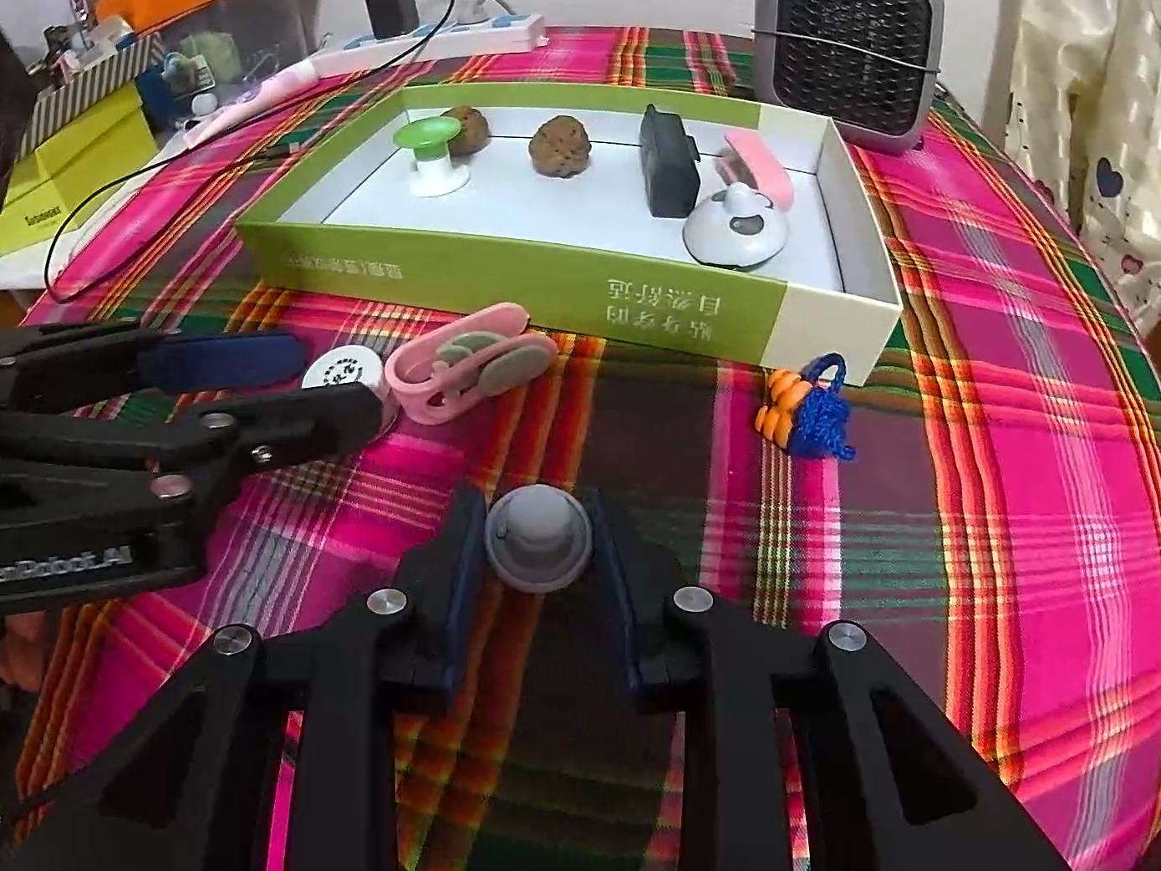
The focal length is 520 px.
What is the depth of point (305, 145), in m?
0.316
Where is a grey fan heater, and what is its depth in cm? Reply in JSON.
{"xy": [849, 18], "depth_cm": 19.3}
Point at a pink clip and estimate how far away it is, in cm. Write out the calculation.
Position in the image: (435, 391)
Endpoints: (398, 397), (525, 333)
Size in the image = sqrt((525 - 398)^2 + (397 - 333)^2) = 142 px
True size ≈ 4.1 cm
Distance = focal length * true size / size in the image = 520 * 4.1 / 142 = 15.0 cm
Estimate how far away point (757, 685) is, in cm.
5.6
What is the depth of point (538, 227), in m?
0.210
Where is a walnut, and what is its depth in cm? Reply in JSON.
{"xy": [561, 146], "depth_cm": 21.8}
